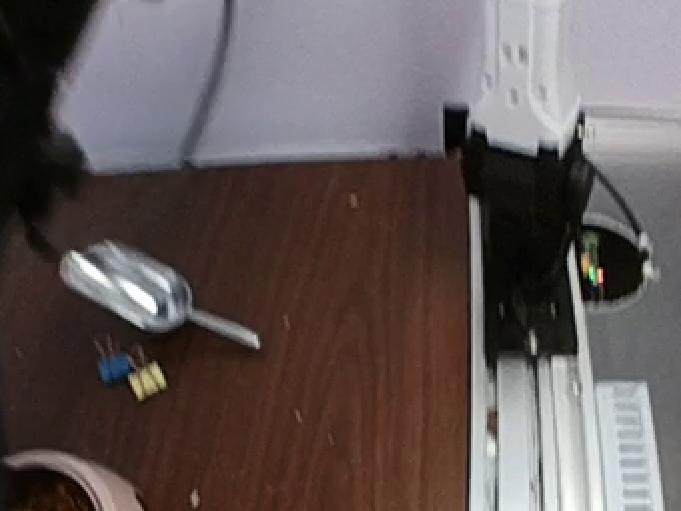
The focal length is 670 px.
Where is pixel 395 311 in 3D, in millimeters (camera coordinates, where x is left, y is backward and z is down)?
(-43, -528, 44)

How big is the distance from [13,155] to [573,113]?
37.4cm

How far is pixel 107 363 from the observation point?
0.516 meters

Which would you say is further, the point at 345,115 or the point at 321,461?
the point at 345,115

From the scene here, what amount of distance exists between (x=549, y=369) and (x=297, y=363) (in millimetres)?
187

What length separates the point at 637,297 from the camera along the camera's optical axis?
50.0cm

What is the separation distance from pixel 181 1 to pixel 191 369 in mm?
371

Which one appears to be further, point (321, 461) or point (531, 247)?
point (531, 247)

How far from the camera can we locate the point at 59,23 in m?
0.089

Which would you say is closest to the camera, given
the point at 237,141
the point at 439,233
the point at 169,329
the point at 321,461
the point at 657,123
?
the point at 321,461

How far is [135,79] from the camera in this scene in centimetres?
70.7

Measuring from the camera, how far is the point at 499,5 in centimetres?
35.3

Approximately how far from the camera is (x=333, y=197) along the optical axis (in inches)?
24.93

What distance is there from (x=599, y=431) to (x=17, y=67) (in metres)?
0.431

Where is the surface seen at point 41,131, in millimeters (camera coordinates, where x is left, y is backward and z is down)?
(46, -97, -20)

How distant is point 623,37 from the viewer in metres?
0.604

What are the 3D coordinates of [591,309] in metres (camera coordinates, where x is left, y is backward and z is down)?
(-0.195, -0.497, 0.040)

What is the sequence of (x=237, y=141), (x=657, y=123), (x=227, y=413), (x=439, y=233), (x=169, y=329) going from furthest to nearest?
(x=237, y=141)
(x=657, y=123)
(x=439, y=233)
(x=169, y=329)
(x=227, y=413)

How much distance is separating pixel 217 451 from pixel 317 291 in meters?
0.160

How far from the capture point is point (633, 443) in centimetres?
41.4

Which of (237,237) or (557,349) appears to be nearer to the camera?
(557,349)

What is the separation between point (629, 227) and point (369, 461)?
0.305m

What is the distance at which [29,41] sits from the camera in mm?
86
